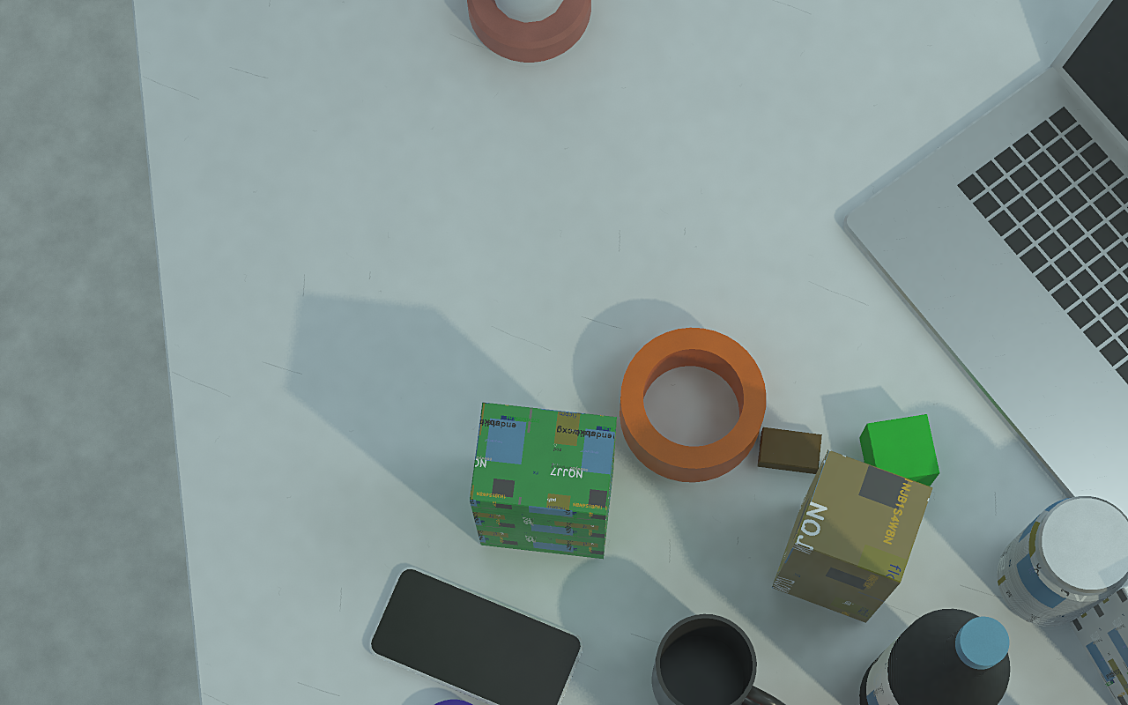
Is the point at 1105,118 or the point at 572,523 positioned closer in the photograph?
the point at 572,523

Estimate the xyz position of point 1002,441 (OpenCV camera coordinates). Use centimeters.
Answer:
(33.8, 6.8, 161.5)

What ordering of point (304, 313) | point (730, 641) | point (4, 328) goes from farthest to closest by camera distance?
point (4, 328) > point (304, 313) > point (730, 641)

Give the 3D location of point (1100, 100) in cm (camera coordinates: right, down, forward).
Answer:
(42.6, -20.0, 166.1)

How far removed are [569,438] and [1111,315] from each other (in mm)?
468

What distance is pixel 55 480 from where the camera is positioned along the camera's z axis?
2556mm

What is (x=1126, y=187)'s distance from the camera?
1.657 m

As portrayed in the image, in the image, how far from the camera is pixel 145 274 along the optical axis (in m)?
2.628

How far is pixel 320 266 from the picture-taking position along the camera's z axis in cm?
165.8

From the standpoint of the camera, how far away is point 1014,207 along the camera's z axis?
1.653 metres

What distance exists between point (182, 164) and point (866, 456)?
59.1cm

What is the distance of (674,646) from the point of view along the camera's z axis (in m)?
1.569

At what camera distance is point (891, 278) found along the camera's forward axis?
163.9 centimetres

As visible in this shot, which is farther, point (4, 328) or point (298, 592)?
point (4, 328)

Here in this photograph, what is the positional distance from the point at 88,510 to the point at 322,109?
101.0cm

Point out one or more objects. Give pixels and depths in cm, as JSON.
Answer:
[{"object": "box", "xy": [543, 479], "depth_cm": 143.9}, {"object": "phone", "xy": [473, 642], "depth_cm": 156.7}]

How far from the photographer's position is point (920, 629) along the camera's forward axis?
1.374 meters

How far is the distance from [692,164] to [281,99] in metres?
0.337
